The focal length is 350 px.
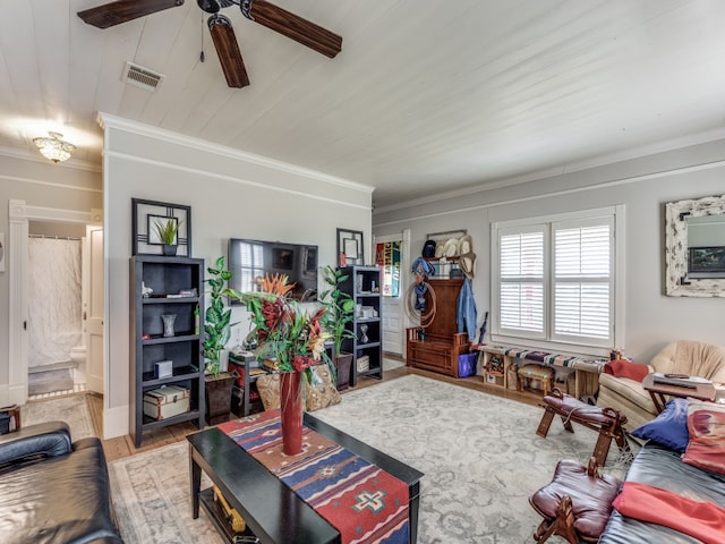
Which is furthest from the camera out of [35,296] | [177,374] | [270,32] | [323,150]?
[35,296]

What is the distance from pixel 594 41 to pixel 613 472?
9.56 feet

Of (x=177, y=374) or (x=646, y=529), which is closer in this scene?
(x=646, y=529)

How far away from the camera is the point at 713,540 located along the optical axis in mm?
1204

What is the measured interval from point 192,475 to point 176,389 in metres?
1.57

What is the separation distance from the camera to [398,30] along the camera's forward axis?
6.49ft

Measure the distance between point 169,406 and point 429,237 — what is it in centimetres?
451

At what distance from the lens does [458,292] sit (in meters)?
5.56

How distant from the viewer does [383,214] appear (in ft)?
22.6

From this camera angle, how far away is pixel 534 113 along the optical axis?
3.01 metres

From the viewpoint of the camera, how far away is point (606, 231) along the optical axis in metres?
4.11

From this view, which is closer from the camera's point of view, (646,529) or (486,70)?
(646,529)

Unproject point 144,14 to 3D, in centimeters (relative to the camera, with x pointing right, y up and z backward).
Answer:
(-96, 113, -152)

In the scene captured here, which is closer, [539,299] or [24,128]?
[24,128]

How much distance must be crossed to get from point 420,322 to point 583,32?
4.68 metres

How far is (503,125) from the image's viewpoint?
3.23 metres

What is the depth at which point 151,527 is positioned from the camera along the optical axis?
1968 millimetres

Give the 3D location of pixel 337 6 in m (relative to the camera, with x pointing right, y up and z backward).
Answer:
(-0.13, 1.39, -1.81)

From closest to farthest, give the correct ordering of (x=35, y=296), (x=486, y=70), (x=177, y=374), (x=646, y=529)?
(x=646, y=529) < (x=486, y=70) < (x=177, y=374) < (x=35, y=296)

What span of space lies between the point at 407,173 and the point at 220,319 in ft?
9.97

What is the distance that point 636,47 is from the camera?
2.12 meters

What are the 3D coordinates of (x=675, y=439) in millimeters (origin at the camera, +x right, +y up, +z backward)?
(1822, -972, -2010)

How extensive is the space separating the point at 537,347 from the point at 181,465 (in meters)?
4.29
